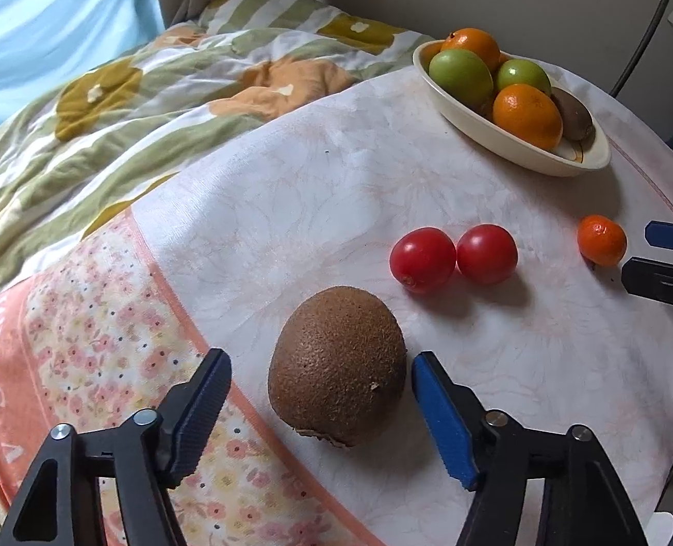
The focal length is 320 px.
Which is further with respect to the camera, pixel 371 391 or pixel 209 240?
pixel 209 240

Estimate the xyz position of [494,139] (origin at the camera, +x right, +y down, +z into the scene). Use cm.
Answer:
(10.8, -9.0, 18.2)

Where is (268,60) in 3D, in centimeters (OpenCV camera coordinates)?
(-14.5, -47.1, 57.4)

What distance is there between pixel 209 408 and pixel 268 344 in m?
0.054

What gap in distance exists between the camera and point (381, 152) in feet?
0.655

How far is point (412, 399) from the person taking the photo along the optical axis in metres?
0.130

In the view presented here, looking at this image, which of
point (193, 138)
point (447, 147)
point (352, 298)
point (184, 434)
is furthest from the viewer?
point (193, 138)

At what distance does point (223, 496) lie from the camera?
105 millimetres

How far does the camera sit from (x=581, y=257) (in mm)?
171

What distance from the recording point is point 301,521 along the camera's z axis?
0.337 ft

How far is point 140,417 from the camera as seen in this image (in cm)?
6.6

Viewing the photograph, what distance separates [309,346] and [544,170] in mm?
205

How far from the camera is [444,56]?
0.193 metres

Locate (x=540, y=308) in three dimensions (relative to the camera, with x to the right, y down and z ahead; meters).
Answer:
(0.117, 0.020, 0.153)

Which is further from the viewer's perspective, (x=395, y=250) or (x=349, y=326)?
(x=395, y=250)

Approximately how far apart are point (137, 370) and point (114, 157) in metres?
0.515

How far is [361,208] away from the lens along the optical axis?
17.7 centimetres

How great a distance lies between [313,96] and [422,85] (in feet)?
1.057

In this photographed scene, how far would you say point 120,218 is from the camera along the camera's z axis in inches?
6.81

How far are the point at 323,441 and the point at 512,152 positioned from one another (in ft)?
0.687

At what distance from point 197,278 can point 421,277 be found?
0.111 metres

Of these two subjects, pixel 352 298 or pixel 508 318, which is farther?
pixel 508 318

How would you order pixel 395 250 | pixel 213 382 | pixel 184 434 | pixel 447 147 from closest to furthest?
pixel 184 434
pixel 213 382
pixel 395 250
pixel 447 147
